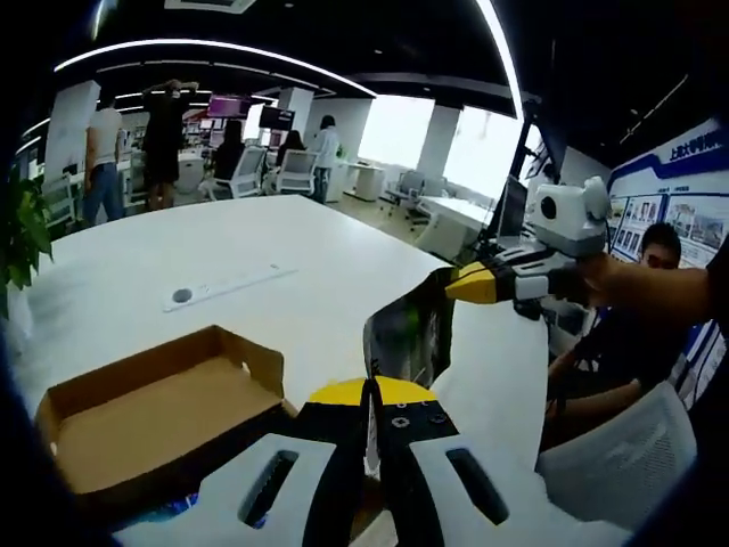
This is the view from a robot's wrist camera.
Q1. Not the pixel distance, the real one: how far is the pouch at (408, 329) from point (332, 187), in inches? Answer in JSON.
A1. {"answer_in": 167.0}

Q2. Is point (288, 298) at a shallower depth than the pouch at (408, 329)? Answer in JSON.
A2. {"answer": false}

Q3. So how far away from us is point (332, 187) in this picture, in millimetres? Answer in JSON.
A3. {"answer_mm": 4064}

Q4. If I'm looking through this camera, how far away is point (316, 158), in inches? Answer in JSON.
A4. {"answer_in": 112.1}

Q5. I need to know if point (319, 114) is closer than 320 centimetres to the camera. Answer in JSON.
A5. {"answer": false}

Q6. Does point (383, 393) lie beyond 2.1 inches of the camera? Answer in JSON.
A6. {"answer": true}

